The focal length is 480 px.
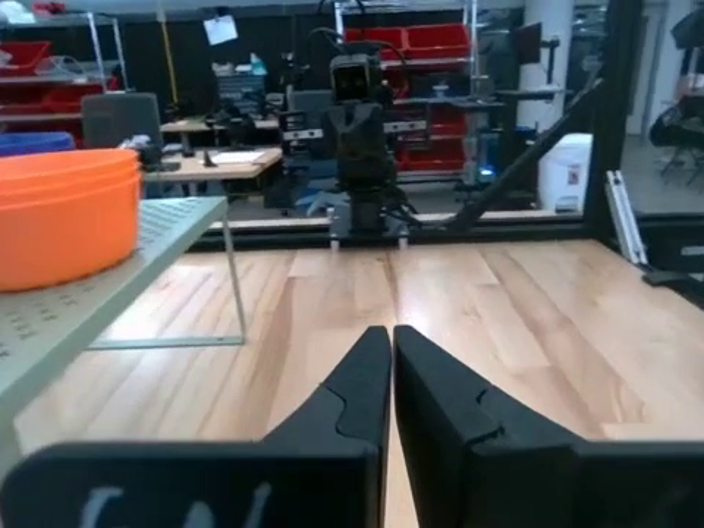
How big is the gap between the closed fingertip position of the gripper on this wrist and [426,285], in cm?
51.3

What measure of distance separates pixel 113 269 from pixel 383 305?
13.45 inches

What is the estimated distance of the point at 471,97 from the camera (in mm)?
3861

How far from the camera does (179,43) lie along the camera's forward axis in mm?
3789

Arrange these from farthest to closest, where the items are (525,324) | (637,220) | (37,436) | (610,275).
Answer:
(637,220) > (610,275) > (525,324) > (37,436)

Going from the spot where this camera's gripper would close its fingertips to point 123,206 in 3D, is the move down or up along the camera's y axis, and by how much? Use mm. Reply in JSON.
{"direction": "up", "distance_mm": 53}

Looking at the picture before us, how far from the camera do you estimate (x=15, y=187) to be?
22.2 cm

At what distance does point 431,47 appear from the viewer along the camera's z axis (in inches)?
154.25

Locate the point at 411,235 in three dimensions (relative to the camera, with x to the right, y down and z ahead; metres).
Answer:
(0.095, -0.046, 0.769)

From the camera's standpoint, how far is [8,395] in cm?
16.4

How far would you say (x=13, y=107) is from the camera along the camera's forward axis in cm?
405.7

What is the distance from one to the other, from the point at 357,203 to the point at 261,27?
356.3 centimetres

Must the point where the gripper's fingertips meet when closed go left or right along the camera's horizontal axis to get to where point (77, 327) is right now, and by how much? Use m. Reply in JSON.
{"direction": "left", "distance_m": 0.130}

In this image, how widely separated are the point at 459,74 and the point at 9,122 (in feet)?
12.748

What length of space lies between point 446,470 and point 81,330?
0.642ft

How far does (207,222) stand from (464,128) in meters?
3.836

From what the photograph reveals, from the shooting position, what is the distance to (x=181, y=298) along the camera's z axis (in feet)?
1.993

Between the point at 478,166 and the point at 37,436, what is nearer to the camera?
the point at 37,436

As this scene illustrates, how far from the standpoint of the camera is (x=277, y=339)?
49.7 centimetres

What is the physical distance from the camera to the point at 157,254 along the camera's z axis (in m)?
0.295

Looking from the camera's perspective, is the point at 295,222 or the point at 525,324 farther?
the point at 295,222

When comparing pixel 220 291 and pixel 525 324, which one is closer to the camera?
pixel 525 324

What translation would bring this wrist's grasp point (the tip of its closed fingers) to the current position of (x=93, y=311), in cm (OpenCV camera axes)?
(-13.1, 0.2, 11.1)

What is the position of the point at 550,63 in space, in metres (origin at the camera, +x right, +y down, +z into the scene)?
(1.554, -1.566, 3.719)

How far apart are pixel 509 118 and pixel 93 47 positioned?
3413 mm

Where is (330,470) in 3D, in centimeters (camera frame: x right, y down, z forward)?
(-0.2, 1.5, 3.4)

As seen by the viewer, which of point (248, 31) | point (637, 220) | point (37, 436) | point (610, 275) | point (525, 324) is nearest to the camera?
point (37, 436)
